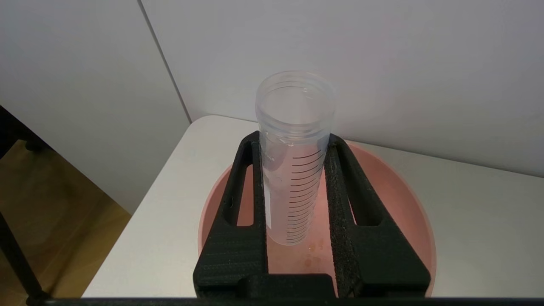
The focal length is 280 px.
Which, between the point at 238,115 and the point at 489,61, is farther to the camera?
the point at 238,115

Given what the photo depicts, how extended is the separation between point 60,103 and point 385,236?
1.690 feet

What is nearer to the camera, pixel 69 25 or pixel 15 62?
pixel 69 25

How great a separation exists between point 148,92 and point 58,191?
129.9 cm

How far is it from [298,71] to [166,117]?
214 mm

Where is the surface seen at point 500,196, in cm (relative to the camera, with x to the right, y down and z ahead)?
(22.4, 4.4, 26.2)

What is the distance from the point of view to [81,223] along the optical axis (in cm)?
117.8

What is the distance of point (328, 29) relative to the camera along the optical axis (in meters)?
0.218

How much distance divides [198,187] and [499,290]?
11.08 inches

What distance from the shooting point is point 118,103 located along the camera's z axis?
38.5 cm

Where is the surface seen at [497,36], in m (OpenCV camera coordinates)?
(0.157, -0.079, 0.187)

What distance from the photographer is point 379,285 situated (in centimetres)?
6.4

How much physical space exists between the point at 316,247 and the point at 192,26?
0.228 m

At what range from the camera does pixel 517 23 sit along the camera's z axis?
179 millimetres

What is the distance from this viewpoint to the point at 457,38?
0.643 ft

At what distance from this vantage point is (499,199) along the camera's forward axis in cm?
26.1

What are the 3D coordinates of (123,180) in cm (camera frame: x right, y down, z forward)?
(-35.9, 7.3, 67.1)

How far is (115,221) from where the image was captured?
1167 millimetres

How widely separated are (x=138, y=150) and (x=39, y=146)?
138.4cm

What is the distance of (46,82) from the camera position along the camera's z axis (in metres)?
0.392

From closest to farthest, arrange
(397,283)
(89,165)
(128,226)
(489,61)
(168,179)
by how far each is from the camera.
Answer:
(397,283) → (489,61) → (128,226) → (168,179) → (89,165)

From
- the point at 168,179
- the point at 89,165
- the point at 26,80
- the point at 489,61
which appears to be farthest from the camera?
the point at 89,165
